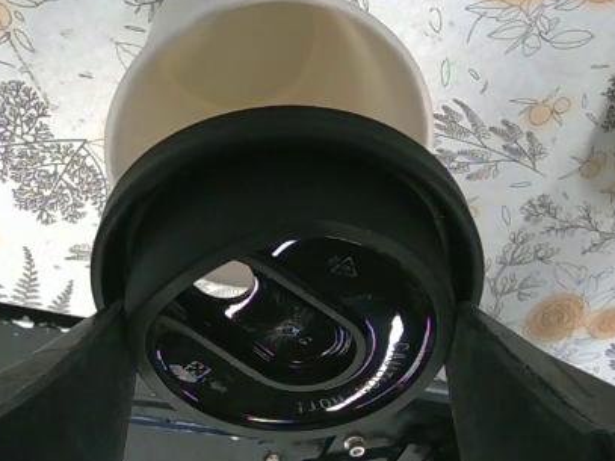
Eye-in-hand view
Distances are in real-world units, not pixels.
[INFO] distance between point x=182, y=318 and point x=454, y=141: 21.3 cm
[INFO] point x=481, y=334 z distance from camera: 12.3 cm
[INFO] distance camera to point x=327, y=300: 13.5 cm
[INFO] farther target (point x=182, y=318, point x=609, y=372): point x=609, y=372
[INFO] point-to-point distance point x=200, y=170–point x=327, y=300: 3.7 cm
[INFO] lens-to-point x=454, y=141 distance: 31.3 cm
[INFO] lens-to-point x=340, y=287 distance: 13.5 cm
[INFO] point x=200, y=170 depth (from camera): 12.6 cm
